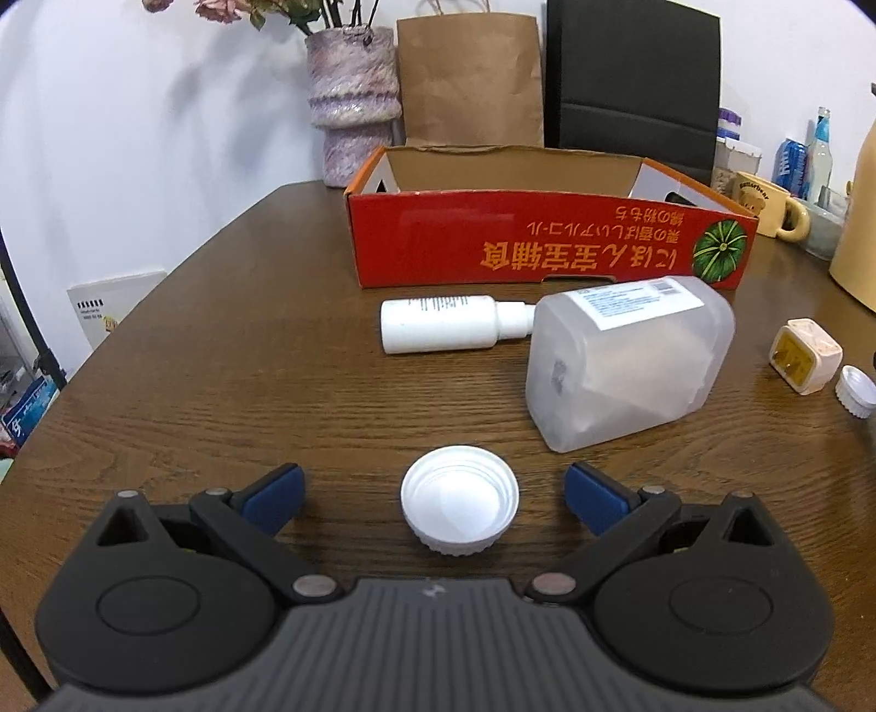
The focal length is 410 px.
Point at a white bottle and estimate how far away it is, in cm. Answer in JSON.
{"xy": [433, 322], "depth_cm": 20.9}
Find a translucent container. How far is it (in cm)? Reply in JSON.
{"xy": [622, 359], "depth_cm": 13.3}
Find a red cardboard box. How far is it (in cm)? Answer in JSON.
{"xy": [503, 213], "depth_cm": 24.9}
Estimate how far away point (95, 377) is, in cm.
22.1
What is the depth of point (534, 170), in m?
0.44
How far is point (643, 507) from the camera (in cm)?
8.5
